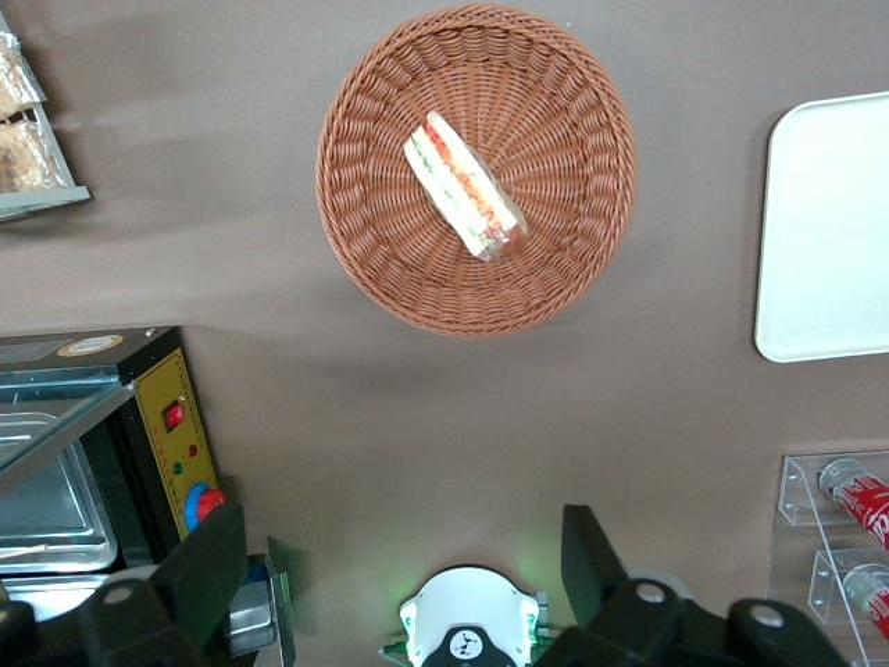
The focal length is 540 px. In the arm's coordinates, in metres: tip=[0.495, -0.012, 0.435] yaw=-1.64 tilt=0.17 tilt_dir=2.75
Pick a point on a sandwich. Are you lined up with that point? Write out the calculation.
Sandwich: at (466, 188)
Spot straight below the gripper: (455, 262)
Gap right in the picture ≈ 0.013 m
Gap up in the picture ≈ 0.079 m
Picture right, in the arm's axes = (cos(yaw), sin(yaw)) = (cos(-1.64), sin(-1.64)) = (-0.069, -0.998)
Picture up, in the arm's axes = (-sin(yaw), cos(yaw)) = (0.998, -0.069)
Move = gap right × picture right + gap up × picture up = 0.013 × (-0.069, -0.998) + 0.079 × (0.998, -0.069) = (0.078, -0.018) m
Goal = tip + move = (0.495, -0.012) + (0.078, -0.018) = (0.573, -0.030) m
Length of the move = √(0.078² + (-0.018)²) = 0.080 m
Lined up (within 0.02 m)? 0.080 ≥ 0.02, so no
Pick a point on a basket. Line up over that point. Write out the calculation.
Basket: at (364, 266)
Spot straight below the gripper: (455, 262)
Gap right in the picture ≈ -0.088 m
Gap up in the picture ≈ 0.003 m
Picture right, in the arm's axes = (cos(yaw), sin(yaw)) = (cos(-1.64), sin(-1.64)) = (-0.069, -0.998)
Picture up, in the arm's axes = (-sin(yaw), cos(yaw)) = (0.998, -0.069)
Move = gap right × picture right + gap up × picture up = -0.088 × (-0.069, -0.998) + 0.003 × (0.998, -0.069) = (0.009, 0.088) m
Goal = tip + move = (0.495, -0.012) + (0.009, 0.088) = (0.504, 0.076) m
Length of the move = √(0.009² + 0.088²) = 0.088 m
Already lined up (within 0.02 m)? 0.088 ≥ 0.02, so no
